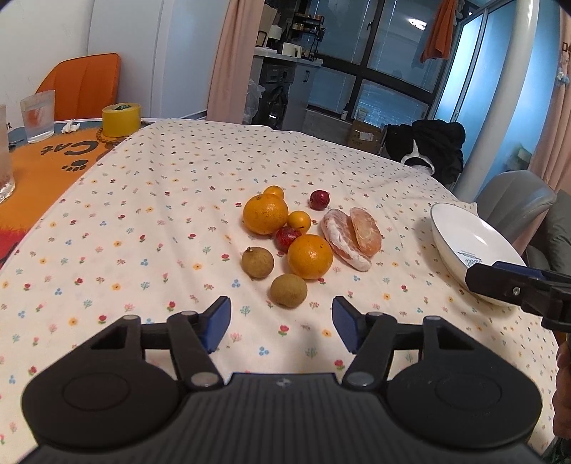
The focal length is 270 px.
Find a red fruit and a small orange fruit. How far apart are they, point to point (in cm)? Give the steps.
Red fruit: pixel (286, 234), depth ~ 24.9 cm
Small orange fruit: pixel (298, 220), depth ~ 26.8 cm
Offset across the image ~ 1.9 cm
Depth offset = 26.8 - 24.9 = 1.9 cm
Total distance = sqrt(offset across the image**2 + depth offset**2) = sqrt(1.9**2 + 1.9**2) = 2.7 cm
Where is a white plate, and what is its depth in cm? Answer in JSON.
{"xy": [464, 240], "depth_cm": 35.1}
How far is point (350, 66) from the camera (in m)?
2.289
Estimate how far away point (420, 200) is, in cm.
42.4
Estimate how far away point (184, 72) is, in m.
0.847
